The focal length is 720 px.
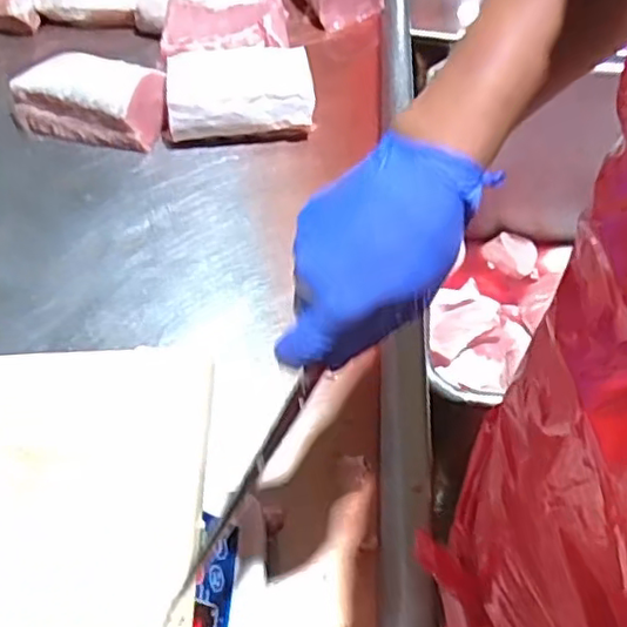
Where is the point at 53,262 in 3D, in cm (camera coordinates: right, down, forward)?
(-28.3, -5.5, 80.8)

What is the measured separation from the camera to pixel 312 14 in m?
1.077

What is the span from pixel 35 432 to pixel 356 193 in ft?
0.838

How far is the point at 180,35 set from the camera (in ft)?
3.094

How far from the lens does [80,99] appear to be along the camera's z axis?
2.979 feet

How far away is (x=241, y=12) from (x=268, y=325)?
47.7 cm

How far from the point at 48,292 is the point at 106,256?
0.234 ft

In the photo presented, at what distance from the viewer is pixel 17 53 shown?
1.113 m

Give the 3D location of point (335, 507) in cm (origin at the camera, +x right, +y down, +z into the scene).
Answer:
(1.9, 16.4, 60.1)

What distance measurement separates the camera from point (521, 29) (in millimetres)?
367

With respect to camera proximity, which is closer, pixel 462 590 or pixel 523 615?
pixel 523 615

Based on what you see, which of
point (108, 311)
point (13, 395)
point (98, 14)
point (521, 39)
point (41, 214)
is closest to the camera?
point (521, 39)

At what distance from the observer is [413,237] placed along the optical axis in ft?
1.188

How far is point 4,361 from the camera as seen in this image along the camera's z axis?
0.488 m

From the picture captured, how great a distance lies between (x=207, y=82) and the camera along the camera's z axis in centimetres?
88.1

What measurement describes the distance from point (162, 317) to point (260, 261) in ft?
0.388

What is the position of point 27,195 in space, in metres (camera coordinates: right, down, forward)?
(-0.336, -0.139, 0.877)

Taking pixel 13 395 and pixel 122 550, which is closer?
pixel 122 550

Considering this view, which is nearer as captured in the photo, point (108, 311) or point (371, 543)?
point (371, 543)

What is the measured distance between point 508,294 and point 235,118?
28.83 inches

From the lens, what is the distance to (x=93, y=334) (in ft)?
2.400

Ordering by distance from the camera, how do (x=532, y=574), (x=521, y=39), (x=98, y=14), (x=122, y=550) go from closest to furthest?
(x=532, y=574), (x=521, y=39), (x=122, y=550), (x=98, y=14)

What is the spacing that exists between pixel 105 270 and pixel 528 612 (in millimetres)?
604
